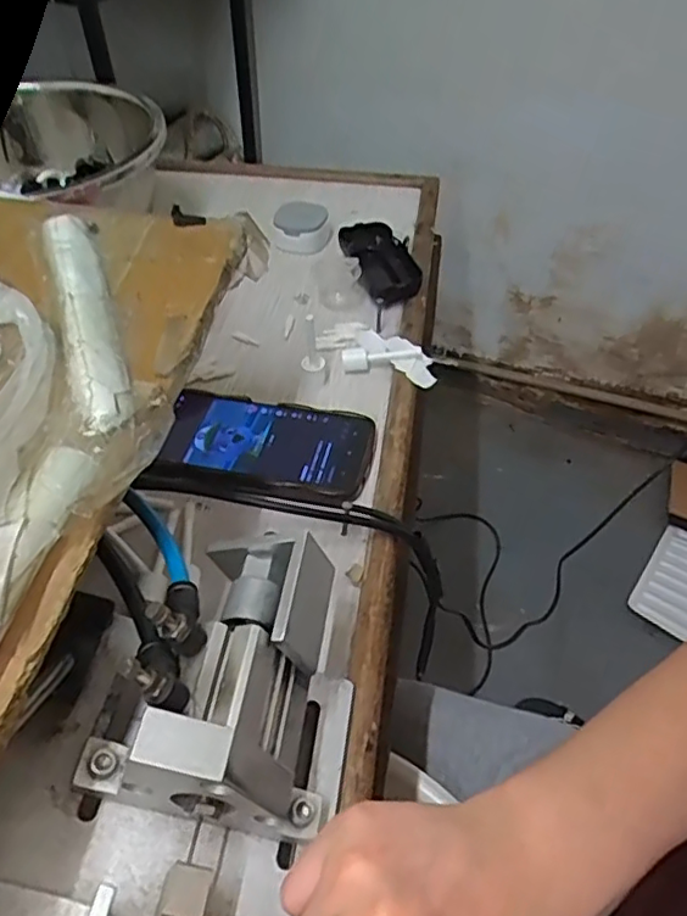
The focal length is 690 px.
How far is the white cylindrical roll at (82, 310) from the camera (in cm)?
35.9
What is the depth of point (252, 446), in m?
0.50
